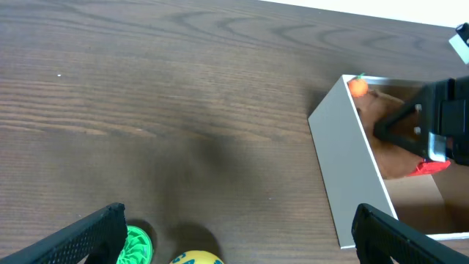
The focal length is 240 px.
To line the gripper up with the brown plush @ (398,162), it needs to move 186 mm right.
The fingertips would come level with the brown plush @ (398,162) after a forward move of 158 mm.
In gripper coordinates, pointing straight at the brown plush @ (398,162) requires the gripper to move down.
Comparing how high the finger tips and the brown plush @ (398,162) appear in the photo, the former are lower.
